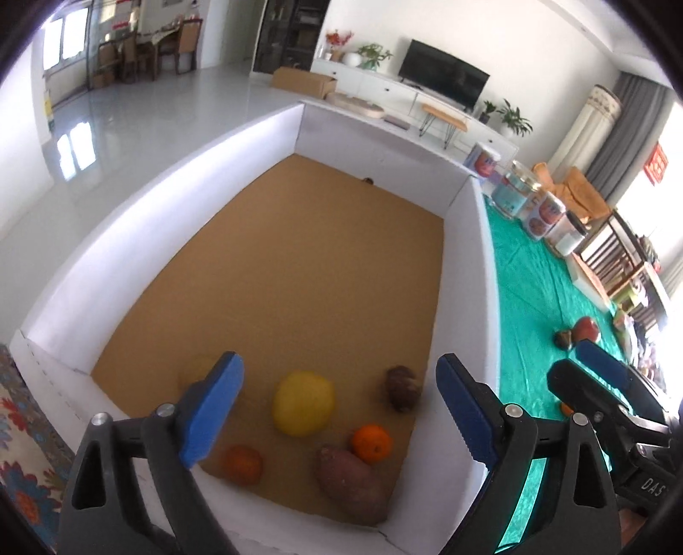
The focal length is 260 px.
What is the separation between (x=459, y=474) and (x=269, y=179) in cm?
38.6

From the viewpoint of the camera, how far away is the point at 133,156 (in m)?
1.120

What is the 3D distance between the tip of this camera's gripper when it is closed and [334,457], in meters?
0.089

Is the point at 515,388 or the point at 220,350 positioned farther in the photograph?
the point at 515,388

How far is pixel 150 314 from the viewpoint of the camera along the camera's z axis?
7.72 inches

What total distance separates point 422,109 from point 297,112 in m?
2.348

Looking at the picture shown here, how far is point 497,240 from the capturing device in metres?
0.444

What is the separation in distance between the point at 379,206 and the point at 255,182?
180 mm

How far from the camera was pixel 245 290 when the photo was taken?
241mm

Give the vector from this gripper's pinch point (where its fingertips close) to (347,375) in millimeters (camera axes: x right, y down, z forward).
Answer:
(8, 45, 90)

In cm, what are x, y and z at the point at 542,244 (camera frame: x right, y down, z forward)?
(52.2, -9.9, 52.2)

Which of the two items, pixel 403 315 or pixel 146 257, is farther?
pixel 403 315

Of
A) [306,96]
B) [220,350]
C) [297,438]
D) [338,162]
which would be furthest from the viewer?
[306,96]

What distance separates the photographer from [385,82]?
6.854ft

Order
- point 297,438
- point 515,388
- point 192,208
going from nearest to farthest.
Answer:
point 297,438, point 192,208, point 515,388

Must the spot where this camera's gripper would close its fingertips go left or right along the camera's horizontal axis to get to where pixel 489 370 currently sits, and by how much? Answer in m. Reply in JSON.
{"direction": "right", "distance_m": 0.103}

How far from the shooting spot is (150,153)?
1164mm

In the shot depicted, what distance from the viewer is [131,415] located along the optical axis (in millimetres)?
143

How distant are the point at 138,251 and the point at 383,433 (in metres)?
0.247

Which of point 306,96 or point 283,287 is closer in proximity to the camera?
point 283,287

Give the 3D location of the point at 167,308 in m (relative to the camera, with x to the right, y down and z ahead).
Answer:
(-0.158, 0.023, 0.206)

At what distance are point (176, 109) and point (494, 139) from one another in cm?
305.1

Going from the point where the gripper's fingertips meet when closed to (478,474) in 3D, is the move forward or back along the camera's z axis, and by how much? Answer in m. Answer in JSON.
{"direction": "back", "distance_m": 0.026}

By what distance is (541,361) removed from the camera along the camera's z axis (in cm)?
30.0

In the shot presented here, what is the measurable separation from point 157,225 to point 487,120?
9.860 ft

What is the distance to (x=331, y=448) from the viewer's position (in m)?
0.163

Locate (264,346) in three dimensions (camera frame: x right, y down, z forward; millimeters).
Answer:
(-64, 55, 215)
